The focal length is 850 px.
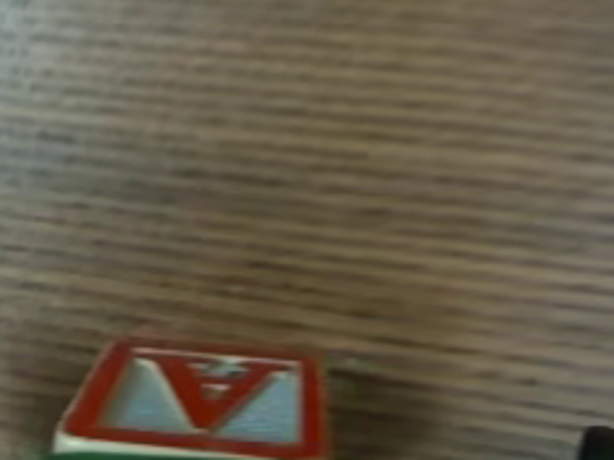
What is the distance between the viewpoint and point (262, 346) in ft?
0.40

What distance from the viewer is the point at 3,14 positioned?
111 millimetres

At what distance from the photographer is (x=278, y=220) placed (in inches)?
4.63

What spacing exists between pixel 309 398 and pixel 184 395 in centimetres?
1.6

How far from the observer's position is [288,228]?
11.8cm

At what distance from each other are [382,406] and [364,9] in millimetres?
55

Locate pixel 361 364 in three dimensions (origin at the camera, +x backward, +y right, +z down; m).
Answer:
(-0.122, 0.007, 0.019)

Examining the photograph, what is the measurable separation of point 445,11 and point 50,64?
5.3 cm

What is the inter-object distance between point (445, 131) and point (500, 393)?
37mm

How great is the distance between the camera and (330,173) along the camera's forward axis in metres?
0.12

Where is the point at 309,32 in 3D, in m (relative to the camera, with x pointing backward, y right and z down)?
(-0.112, 0.000, -0.026)

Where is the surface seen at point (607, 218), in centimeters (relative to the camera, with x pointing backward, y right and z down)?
(-11.7, 3.9, -0.2)

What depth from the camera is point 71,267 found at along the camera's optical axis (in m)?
0.12

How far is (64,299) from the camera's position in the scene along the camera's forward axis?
0.395 feet

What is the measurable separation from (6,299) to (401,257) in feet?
0.19

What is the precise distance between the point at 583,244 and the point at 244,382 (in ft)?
0.16

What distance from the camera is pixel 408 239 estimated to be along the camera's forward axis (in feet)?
0.39

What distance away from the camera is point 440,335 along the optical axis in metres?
0.12
